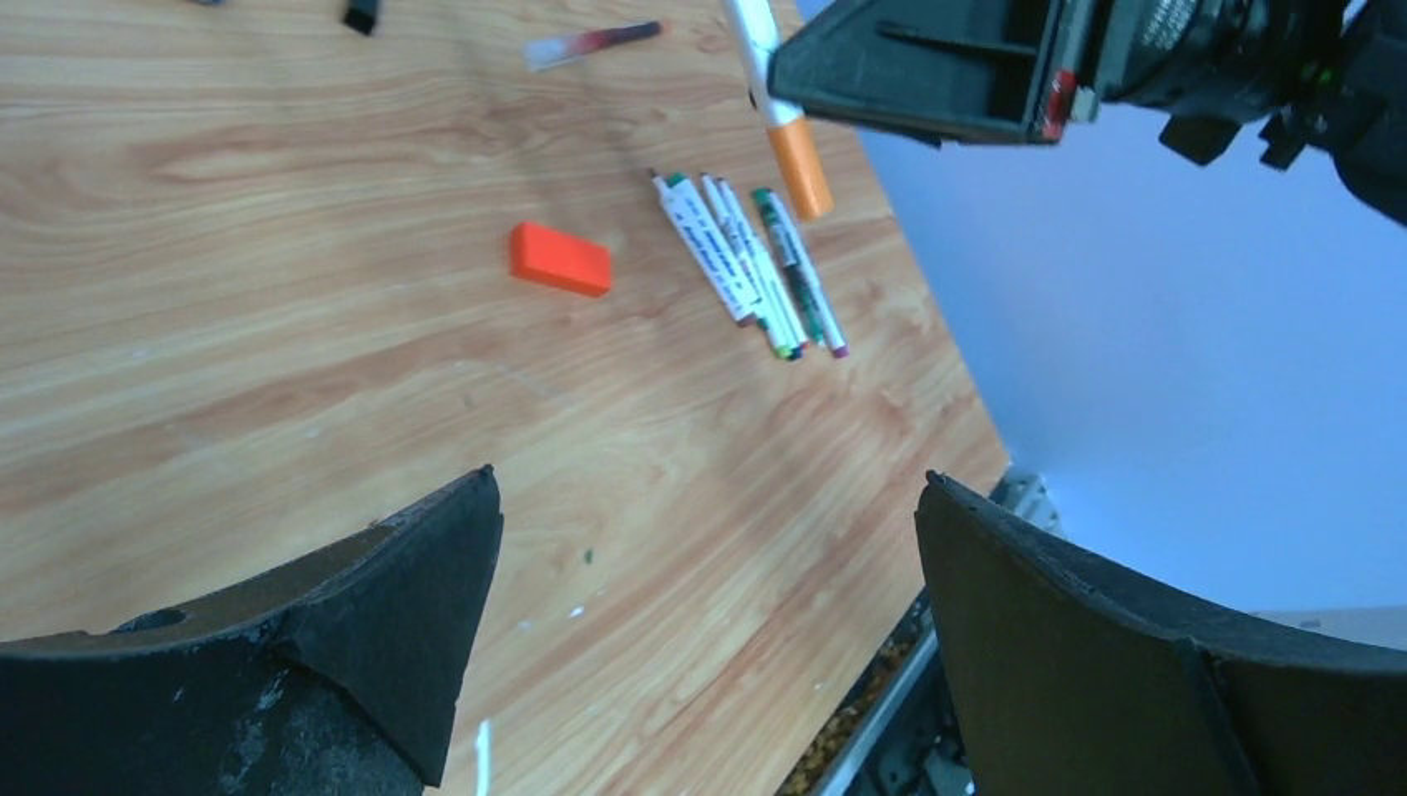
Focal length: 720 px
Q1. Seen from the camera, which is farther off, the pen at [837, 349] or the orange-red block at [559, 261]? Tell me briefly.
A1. I'd go with the pen.

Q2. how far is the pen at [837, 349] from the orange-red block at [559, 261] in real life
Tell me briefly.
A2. Best guess: 23.3 centimetres.

